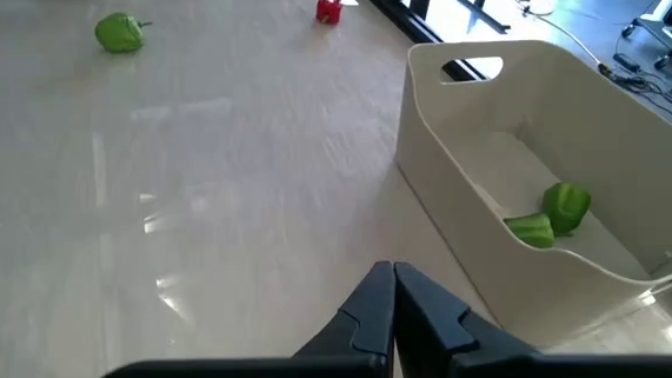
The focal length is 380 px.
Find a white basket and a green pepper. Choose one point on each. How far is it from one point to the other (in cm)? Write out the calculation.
White basket: pixel (537, 127), depth: about 31.6 cm
Green pepper: pixel (565, 204), depth: about 25.4 cm
Gap in the image plane: about 6.6 cm
Depth gap = 31.6 - 25.4 = 6.2 cm
Total distance = sqrt(gap in the image plane^2 + depth gap^2) = sqrt(6.6^2 + 6.2^2) = 9.1 cm
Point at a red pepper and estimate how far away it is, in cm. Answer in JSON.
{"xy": [330, 19], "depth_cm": 44.3}
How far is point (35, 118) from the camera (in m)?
0.271
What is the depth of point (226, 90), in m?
0.329
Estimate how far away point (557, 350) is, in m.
0.211
